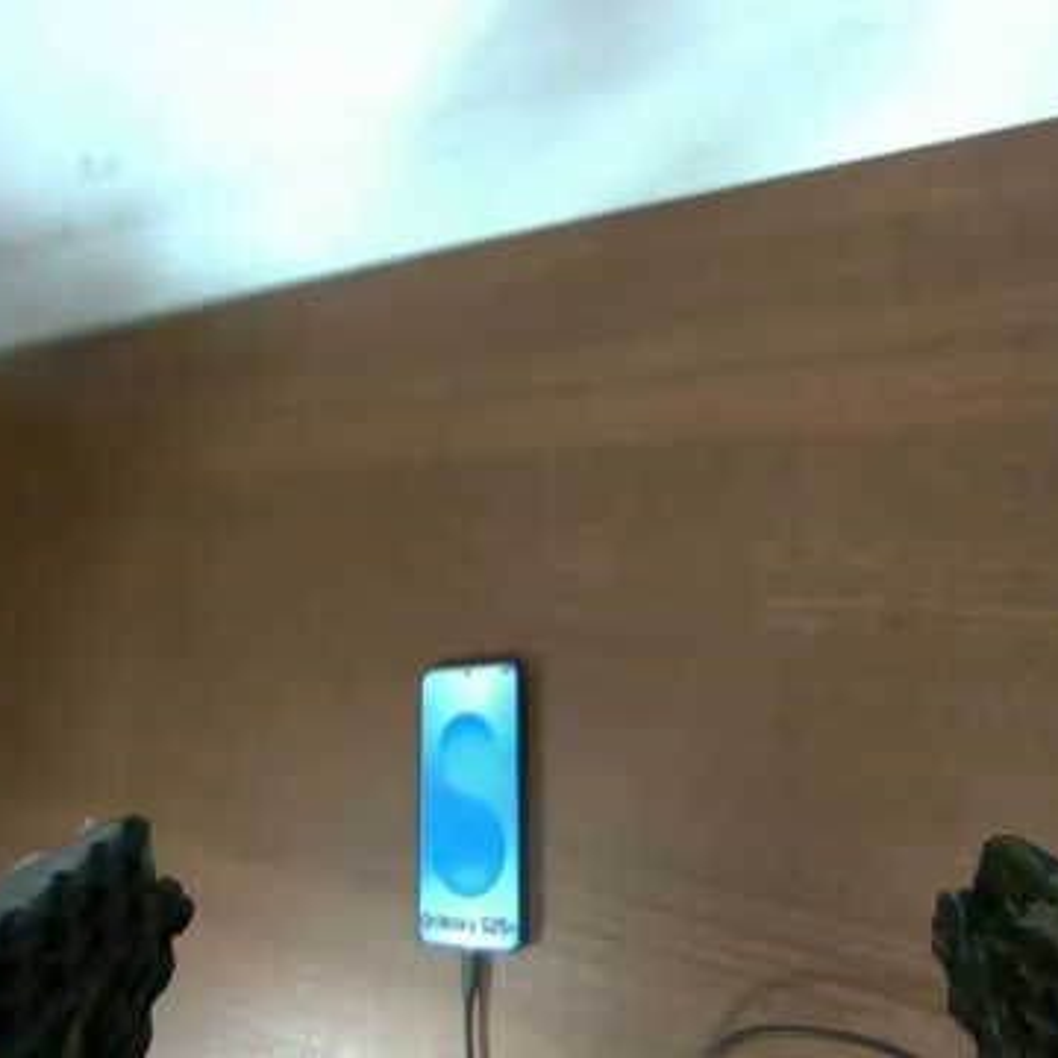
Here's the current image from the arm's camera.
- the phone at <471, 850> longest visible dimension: 157 mm
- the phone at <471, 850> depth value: 542 mm
